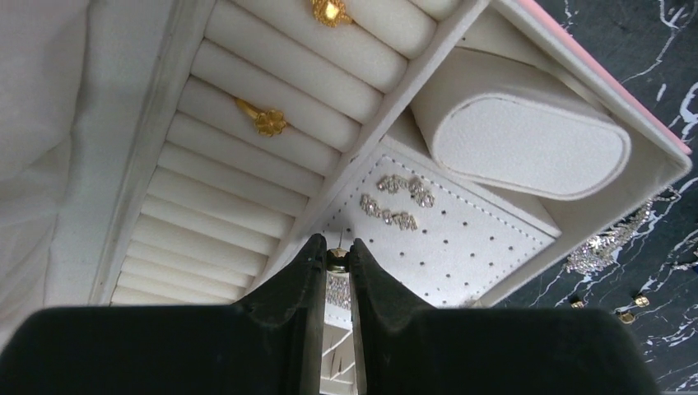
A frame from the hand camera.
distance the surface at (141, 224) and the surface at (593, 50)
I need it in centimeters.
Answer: ~23.3 cm
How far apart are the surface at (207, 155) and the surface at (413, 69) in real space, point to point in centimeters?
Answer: ~7.8 cm
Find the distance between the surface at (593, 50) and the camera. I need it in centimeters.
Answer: ~18.1 cm
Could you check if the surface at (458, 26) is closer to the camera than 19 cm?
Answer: yes
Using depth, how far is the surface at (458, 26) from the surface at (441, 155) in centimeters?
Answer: ~3.8 cm
